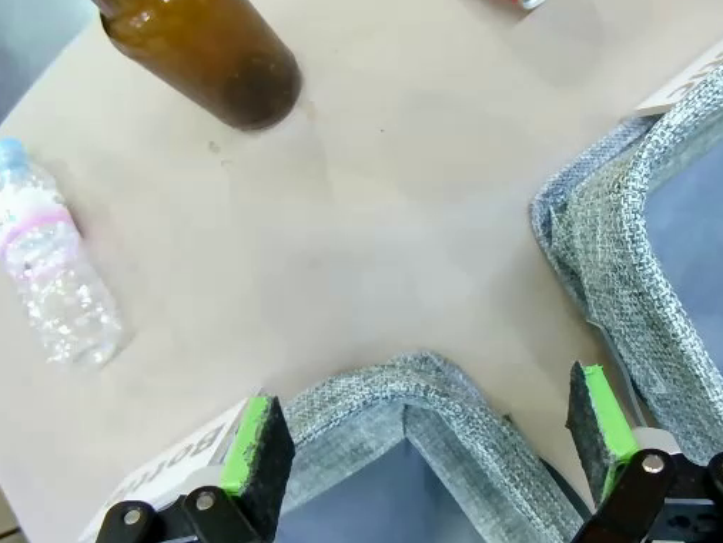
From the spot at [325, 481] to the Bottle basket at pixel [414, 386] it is 10.7 cm.
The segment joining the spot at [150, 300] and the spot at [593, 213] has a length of 23.9 cm.
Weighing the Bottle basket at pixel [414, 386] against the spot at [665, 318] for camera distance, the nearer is the spot at [665, 318].
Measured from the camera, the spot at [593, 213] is 15.3 cm away.
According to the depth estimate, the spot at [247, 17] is 20.6 cm from the camera.
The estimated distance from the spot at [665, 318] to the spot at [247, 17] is 20.1 cm.
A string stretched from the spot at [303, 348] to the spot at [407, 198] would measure 9.2 cm.
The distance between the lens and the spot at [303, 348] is 26.0 cm.
